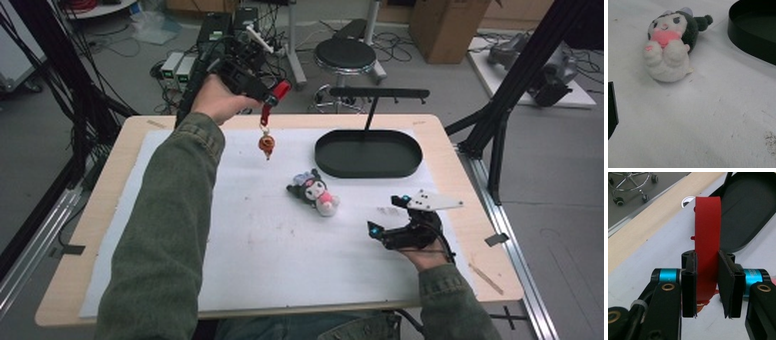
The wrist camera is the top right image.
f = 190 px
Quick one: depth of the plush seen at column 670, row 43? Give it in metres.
0.186 metres
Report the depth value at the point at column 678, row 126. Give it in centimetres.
17.6 centimetres
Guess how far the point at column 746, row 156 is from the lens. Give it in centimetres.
15.4 centimetres
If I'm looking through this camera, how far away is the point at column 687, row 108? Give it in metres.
0.191 metres
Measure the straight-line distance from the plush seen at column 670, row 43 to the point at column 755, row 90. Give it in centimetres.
10.5 centimetres
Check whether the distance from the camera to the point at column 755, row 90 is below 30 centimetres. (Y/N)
Y
